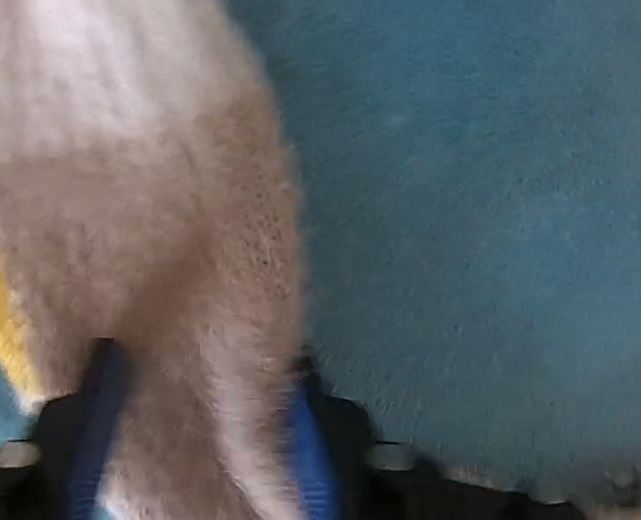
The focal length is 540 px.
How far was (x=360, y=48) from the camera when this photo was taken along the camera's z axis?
0.543 ft

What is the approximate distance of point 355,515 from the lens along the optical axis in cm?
6.9

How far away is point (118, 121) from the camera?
120 millimetres

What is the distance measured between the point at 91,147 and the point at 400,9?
0.367 ft

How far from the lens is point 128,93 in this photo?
0.120 meters

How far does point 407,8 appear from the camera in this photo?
0.166 meters

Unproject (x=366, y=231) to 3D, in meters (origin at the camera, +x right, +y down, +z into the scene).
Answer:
(0.015, -0.009, 0.174)

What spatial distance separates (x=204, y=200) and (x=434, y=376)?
0.101 m

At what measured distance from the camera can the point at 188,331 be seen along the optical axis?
4.57 inches

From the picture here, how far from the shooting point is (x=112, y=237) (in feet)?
0.380

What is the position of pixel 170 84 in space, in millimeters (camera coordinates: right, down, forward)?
(-36, -43, 123)

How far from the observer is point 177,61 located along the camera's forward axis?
0.124m

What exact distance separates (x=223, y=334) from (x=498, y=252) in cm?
10.7

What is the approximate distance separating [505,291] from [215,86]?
121mm

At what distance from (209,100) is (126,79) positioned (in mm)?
22

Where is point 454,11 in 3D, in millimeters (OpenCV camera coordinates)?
(51, -83, 170)

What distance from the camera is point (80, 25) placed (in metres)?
0.119
